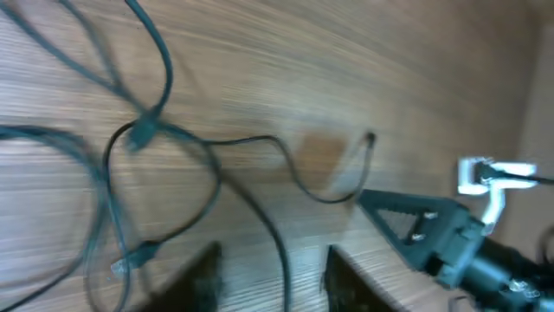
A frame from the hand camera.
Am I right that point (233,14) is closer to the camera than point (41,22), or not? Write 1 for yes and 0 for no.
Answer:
0
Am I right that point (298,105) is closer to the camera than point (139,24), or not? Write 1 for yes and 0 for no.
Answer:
0
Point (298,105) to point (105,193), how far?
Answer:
190 mm
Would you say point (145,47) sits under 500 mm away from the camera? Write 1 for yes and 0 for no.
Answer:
1
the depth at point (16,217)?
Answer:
177 mm
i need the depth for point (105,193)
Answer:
204 mm
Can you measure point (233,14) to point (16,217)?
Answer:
215 mm
